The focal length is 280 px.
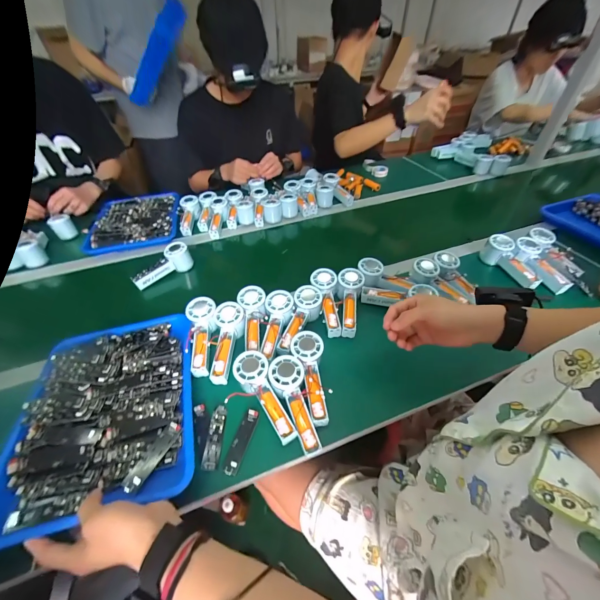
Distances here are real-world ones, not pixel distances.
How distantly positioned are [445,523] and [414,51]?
7.814 ft

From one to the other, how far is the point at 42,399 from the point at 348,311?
0.536 m

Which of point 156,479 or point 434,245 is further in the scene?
point 434,245

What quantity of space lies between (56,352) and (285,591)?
52.1 cm

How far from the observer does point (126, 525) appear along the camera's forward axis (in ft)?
0.994

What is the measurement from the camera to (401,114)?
2.902 feet

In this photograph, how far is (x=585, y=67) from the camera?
94.3cm

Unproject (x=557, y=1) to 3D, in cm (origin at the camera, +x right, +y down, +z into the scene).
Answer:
(124.5, -144.2, 134.8)

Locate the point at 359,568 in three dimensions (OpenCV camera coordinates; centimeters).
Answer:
(10.1, 45.3, 47.1)

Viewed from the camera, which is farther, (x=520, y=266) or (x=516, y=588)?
(x=520, y=266)

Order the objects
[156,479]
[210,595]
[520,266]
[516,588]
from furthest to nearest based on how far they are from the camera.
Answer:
[520,266] → [156,479] → [210,595] → [516,588]

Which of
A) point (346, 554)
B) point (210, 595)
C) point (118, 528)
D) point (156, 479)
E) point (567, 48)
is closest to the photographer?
point (210, 595)

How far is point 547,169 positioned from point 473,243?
92.1 centimetres

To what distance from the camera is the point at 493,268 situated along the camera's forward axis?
2.371 ft

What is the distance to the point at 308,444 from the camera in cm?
40.2

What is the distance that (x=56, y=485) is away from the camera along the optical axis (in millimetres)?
365

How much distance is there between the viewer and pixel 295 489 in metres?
0.564

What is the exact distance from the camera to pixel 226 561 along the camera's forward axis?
30.1cm

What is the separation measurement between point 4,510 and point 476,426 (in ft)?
1.952

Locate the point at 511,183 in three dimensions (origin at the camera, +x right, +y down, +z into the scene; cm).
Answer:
(99.7, -55.0, 131.5)

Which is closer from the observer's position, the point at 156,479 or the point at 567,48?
the point at 156,479

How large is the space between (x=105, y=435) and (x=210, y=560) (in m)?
0.235

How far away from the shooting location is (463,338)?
0.410 meters
